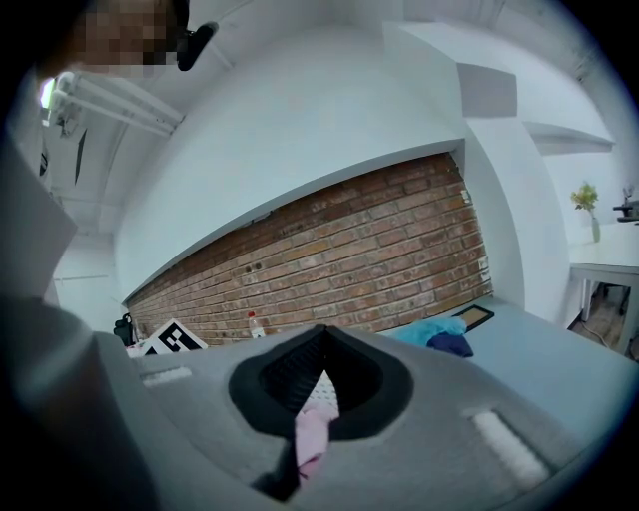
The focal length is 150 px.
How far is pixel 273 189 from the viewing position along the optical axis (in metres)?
0.564

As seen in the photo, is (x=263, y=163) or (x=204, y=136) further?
(x=204, y=136)

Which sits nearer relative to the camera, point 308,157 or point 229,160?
point 308,157

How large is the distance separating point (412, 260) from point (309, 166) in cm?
55.8

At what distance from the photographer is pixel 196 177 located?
2.303ft

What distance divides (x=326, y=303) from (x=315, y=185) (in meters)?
0.506

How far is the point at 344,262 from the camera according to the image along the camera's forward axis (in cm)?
63.5

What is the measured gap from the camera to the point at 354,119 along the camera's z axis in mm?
481

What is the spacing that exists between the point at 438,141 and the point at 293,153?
571 mm

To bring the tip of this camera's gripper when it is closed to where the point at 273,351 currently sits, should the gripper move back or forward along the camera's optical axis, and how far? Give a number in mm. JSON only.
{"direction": "back", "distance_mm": 41}

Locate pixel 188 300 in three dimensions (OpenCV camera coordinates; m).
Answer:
(-1.062, 0.392, 0.924)

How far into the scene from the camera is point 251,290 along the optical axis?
75.4 cm

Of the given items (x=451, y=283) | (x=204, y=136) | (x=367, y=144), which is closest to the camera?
(x=367, y=144)

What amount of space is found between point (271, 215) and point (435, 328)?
827 millimetres

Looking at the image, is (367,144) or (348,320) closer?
(367,144)

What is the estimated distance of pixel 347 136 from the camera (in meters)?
0.490

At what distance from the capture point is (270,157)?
0.569 metres

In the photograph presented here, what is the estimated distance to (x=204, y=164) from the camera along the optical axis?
68.6cm

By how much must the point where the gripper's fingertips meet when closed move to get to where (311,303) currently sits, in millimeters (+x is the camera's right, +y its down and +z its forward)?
(-49, 190, 566)

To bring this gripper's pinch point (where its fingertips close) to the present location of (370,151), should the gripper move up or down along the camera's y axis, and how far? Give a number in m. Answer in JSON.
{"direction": "up", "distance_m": 0.413}

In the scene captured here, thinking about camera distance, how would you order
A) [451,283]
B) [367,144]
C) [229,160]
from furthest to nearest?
1. [229,160]
2. [451,283]
3. [367,144]

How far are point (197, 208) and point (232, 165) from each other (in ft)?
1.061

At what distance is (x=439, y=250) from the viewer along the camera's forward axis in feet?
1.762

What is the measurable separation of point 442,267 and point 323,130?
2.449 ft

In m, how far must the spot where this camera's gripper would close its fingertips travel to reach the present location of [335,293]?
0.558

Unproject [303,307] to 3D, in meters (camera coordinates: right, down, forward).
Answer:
(-0.095, 0.267, 0.682)

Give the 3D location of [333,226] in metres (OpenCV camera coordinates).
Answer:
(0.047, -0.109, 0.645)
